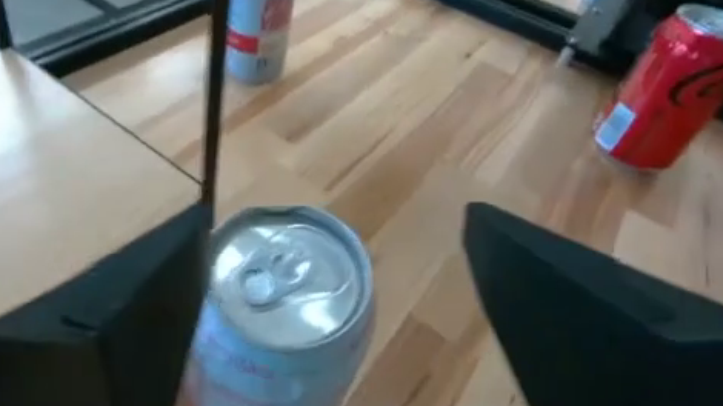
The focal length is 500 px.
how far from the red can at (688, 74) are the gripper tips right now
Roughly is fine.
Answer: Approx. 14 inches
